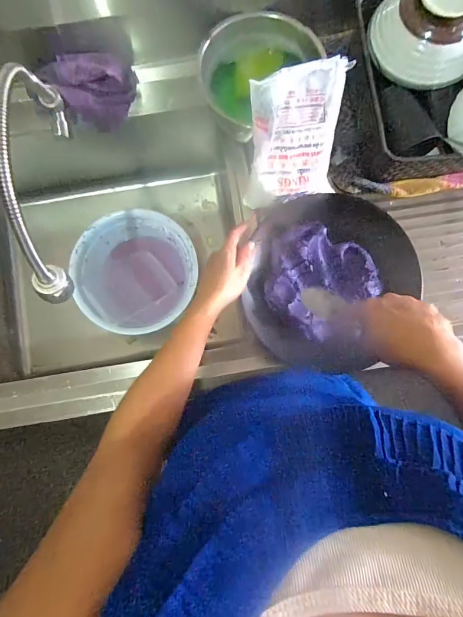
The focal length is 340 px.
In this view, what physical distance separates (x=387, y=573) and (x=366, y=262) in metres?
0.42

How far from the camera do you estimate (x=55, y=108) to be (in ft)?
1.69

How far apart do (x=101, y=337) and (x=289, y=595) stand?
0.83 metres

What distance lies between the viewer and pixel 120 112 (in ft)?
1.84

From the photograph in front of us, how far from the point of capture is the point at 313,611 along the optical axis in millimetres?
162

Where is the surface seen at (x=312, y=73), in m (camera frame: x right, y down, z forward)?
(0.099, -0.288, 0.419)

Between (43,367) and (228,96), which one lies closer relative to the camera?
(228,96)

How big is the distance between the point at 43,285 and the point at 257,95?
1.177ft

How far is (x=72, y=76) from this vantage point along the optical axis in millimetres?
514

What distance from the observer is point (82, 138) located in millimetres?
731

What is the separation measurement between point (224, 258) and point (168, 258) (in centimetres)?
30.5

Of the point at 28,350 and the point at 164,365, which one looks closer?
the point at 164,365

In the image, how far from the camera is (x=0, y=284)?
69.7cm

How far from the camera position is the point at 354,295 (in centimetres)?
52.2

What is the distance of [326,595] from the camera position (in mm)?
167

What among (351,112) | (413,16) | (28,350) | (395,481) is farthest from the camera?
(28,350)

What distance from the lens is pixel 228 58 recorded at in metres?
0.53

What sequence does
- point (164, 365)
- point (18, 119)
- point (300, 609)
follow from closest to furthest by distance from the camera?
point (300, 609)
point (164, 365)
point (18, 119)

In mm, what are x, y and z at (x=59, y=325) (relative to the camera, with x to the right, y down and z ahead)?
(-412, 40, 820)

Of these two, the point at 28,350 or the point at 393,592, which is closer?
the point at 393,592

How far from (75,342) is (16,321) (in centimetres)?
15.5

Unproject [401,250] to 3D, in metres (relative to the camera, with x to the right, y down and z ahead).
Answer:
(0.262, -0.089, 0.529)

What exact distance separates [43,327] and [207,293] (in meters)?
0.52
